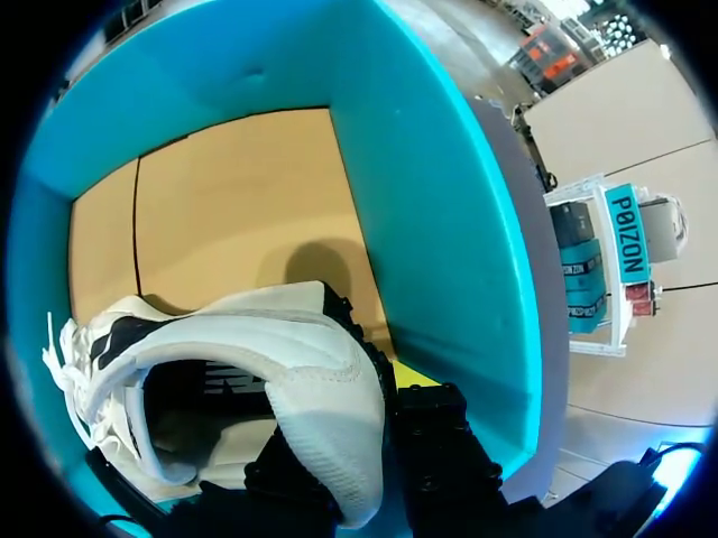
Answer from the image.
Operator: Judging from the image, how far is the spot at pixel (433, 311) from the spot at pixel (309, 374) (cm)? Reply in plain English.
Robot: Straight-line distance, the spot at pixel (433, 311) to the spot at pixel (309, 374): 7.9 centimetres.
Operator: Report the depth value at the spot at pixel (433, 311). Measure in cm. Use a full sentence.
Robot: The range from the camera to the spot at pixel (433, 311) is 12.3 centimetres.
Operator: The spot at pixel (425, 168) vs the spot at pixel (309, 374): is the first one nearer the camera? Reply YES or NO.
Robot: NO
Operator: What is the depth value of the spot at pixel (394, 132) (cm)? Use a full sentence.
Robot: The image puts the spot at pixel (394, 132) at a depth of 10.9 centimetres.
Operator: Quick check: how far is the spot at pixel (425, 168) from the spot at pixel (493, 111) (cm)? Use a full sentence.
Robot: The distance from the spot at pixel (425, 168) to the spot at pixel (493, 111) is 34.0 centimetres.
